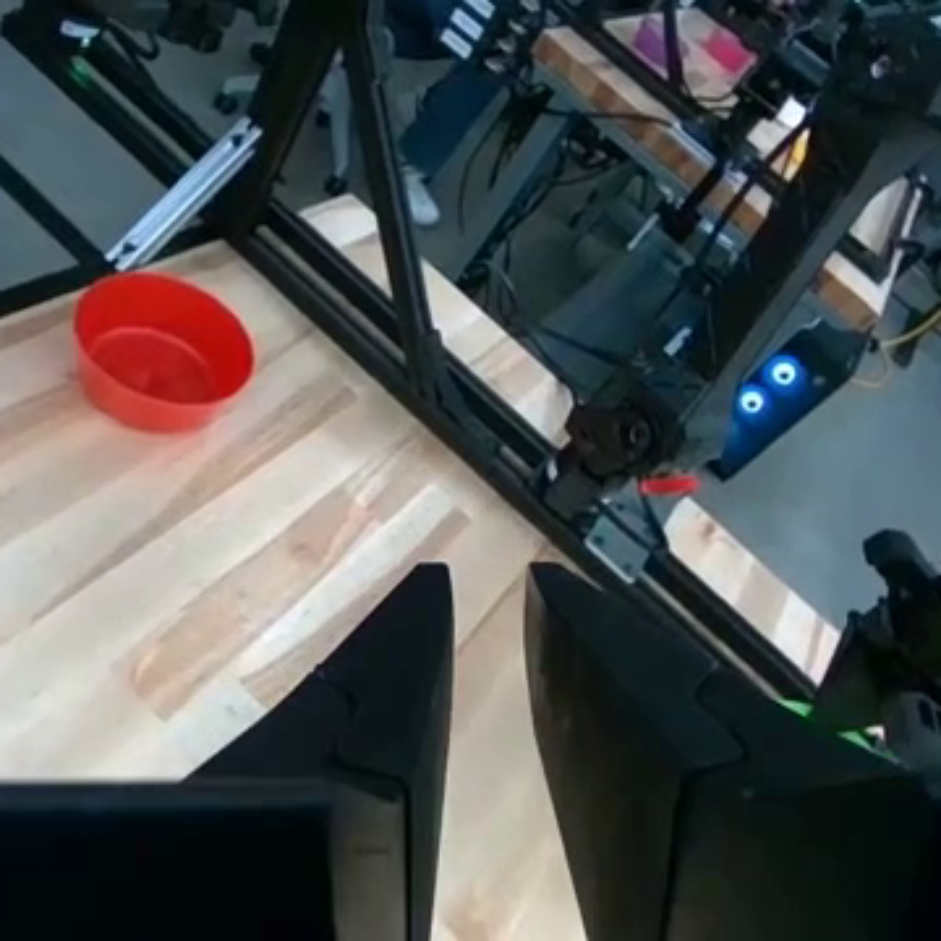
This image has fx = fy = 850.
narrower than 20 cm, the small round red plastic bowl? Yes
